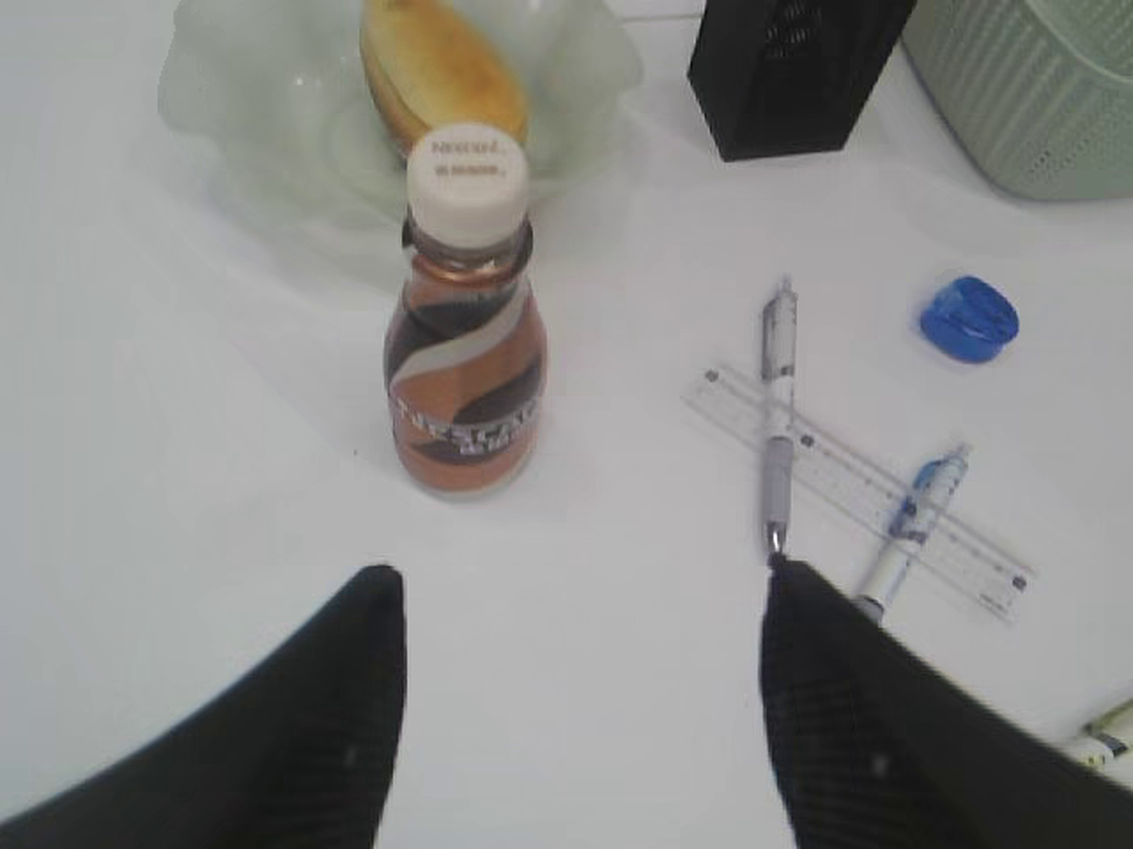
1. Is the white cap's width under 2 centimetres?
No.
2. Tell me the distance from the viewpoint to the white cap. (in cm)
Approximately 22.9 centimetres.
3. how far the bread seen at x=434, y=75 from the white cap seen at x=466, y=167
(in cm)
Approximately 18.9 centimetres.
4. how far away is the bread from the camera in this shot
(in cm)
Approximately 39.4 centimetres.
